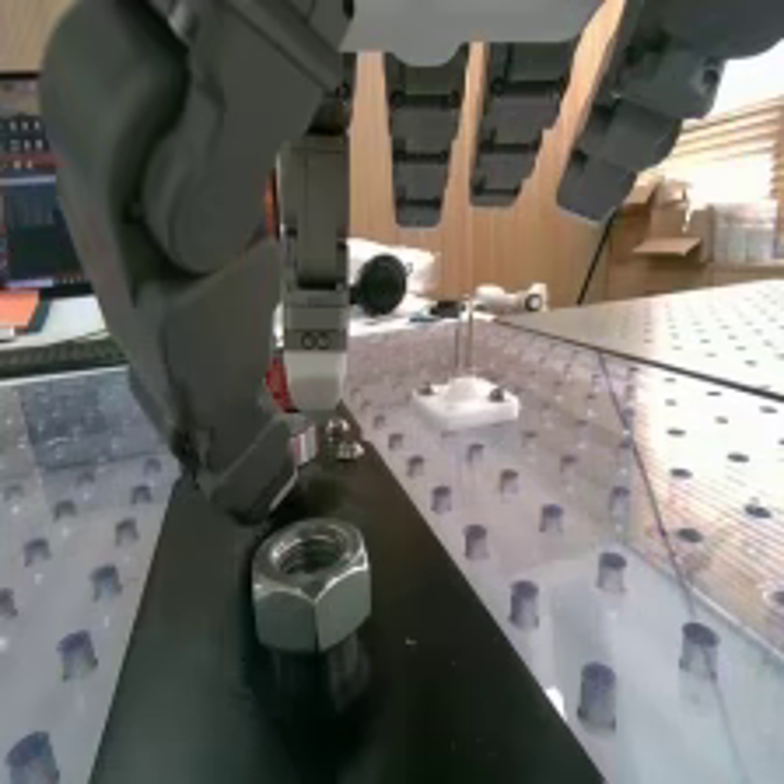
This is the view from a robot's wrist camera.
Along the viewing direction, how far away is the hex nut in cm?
Approx. 7.2 centimeters
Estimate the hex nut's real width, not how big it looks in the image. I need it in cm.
Approx. 1.8 centimeters
